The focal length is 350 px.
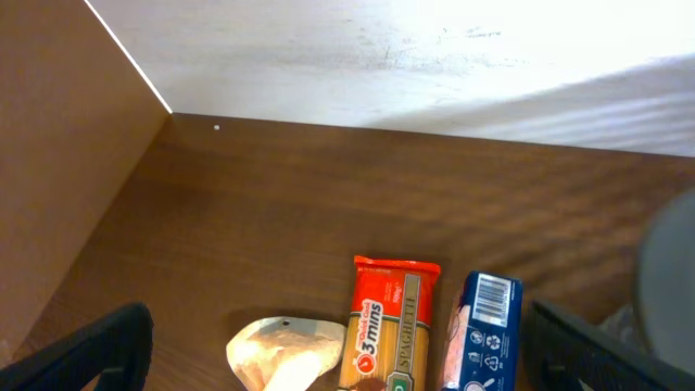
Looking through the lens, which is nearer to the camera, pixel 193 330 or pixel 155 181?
pixel 193 330

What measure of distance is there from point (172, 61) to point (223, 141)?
0.473 ft

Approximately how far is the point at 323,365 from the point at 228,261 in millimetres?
198

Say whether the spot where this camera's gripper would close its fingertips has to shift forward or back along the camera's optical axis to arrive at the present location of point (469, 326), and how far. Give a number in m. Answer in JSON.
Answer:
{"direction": "forward", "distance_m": 0.228}

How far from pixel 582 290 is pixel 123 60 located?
0.72m

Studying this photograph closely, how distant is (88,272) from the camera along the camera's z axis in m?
0.50

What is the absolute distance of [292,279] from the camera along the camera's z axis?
0.45 m

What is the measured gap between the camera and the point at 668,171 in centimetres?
46.2

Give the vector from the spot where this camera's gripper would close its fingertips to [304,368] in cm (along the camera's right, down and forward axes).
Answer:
(-4.2, 14.0, 25.9)

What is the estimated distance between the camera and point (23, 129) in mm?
434

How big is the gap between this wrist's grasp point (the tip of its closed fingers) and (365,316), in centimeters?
30.6

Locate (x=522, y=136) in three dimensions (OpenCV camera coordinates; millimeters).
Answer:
(256, -87, 511)

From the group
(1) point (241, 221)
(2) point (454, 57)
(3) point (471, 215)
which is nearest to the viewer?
(2) point (454, 57)

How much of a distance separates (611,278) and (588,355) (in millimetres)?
421

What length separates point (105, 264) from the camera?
1.655 ft

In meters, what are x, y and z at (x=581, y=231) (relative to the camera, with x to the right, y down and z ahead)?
(0.291, 0.044, 0.434)

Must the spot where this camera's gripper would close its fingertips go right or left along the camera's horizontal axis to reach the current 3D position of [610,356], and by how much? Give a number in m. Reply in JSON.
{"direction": "right", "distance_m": 0.051}

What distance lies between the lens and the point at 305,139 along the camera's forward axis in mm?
581

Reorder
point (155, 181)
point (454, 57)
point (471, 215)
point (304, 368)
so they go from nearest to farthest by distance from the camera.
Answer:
point (304, 368), point (454, 57), point (471, 215), point (155, 181)

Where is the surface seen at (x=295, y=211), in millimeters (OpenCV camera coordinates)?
(-74, 21, 509)

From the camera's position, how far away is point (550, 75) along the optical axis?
420 millimetres

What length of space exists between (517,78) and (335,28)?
234 mm

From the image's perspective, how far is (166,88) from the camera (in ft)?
1.99

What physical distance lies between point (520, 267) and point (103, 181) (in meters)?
0.61

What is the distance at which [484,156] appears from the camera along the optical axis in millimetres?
514

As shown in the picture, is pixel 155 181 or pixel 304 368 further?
pixel 155 181

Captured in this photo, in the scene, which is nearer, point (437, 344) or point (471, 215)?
point (437, 344)
